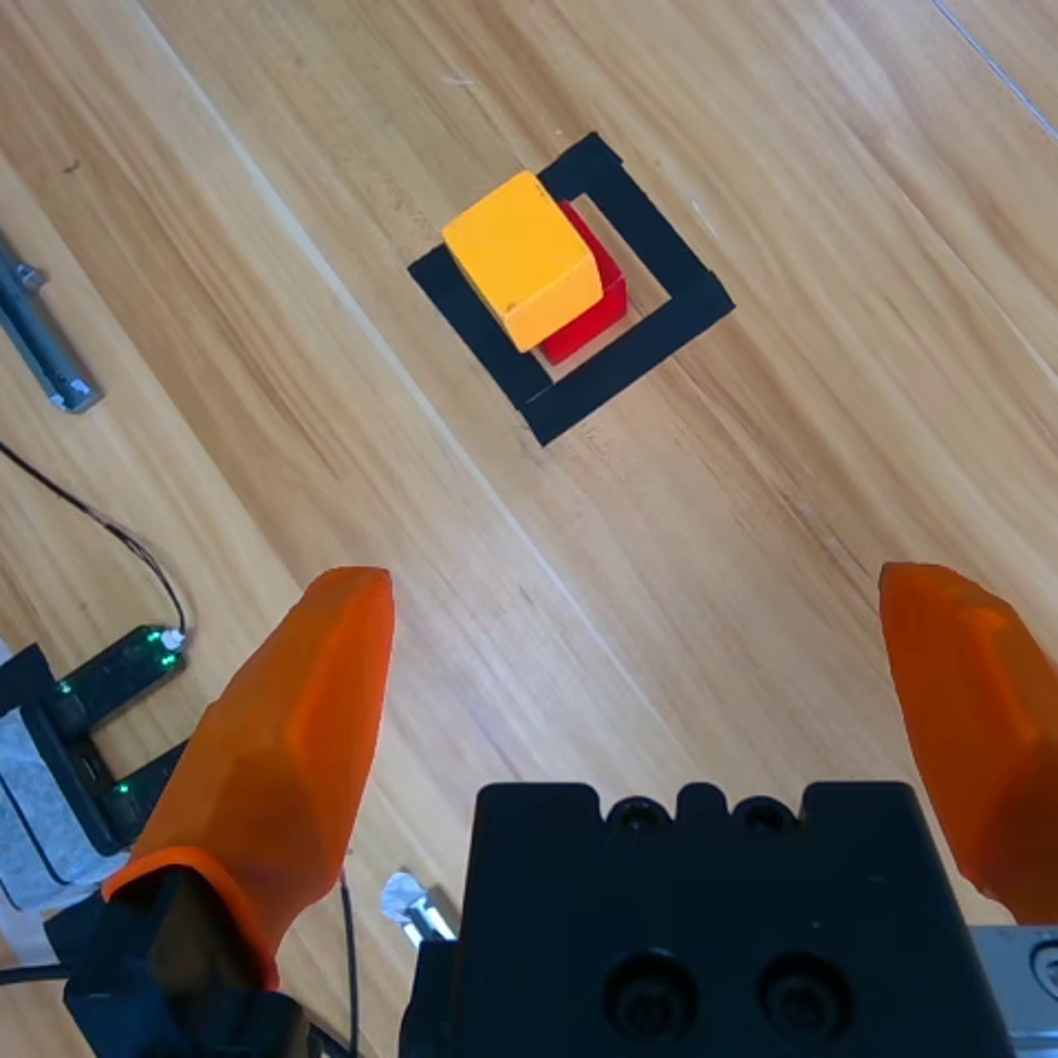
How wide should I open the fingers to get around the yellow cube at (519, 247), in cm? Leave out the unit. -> 3.9
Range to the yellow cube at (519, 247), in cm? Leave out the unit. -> 29.3
